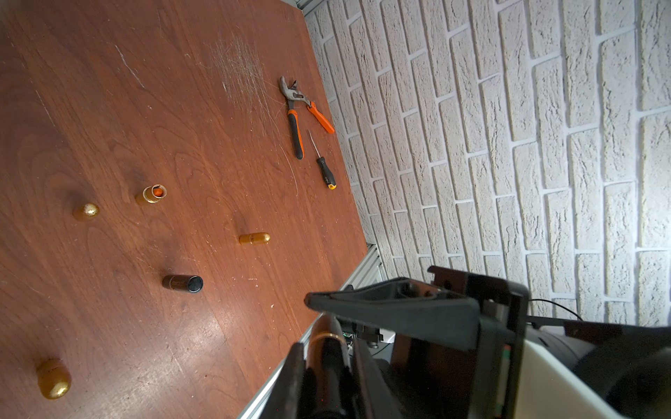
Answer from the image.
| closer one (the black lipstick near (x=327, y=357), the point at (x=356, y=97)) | black lipstick near (x=327, y=357) |
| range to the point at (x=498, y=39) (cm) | 50.4 |
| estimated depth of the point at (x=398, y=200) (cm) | 75.7 |
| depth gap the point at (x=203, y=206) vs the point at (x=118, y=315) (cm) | 9.5 |
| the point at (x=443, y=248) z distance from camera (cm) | 73.3 |
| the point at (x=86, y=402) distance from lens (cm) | 26.3 |
